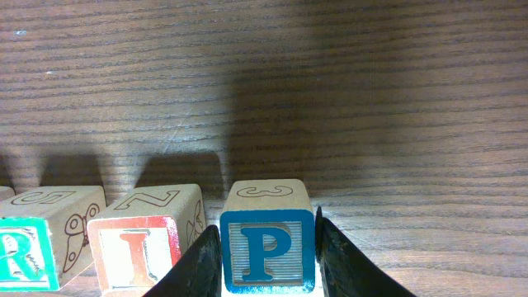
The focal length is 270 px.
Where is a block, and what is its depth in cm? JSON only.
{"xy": [266, 219], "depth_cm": 8.2}
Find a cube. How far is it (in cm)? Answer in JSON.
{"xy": [149, 226], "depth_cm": 8.5}
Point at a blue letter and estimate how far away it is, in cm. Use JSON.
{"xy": [253, 233], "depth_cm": 8.2}
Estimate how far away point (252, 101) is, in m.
0.105
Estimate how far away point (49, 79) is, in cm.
10.7
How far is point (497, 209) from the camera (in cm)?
10.9
